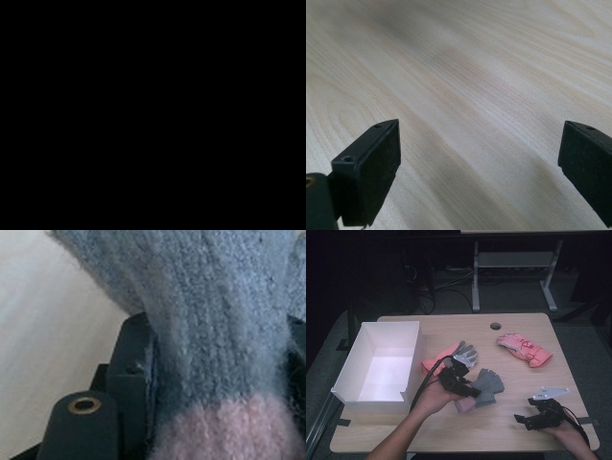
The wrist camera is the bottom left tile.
Of the spot at pixel (18, 428) and the spot at pixel (297, 455), the more distant from the viewpoint is the spot at pixel (18, 428).
From the look of it, the grey knit fingerless glove at (193, 239) is 9 cm from the camera.
The camera's distance to the spot at pixel (125, 439) comes out to 8 cm.
The distance of the spot at pixel (125, 439) from the grey knit fingerless glove at (193, 239) is about 5 cm.
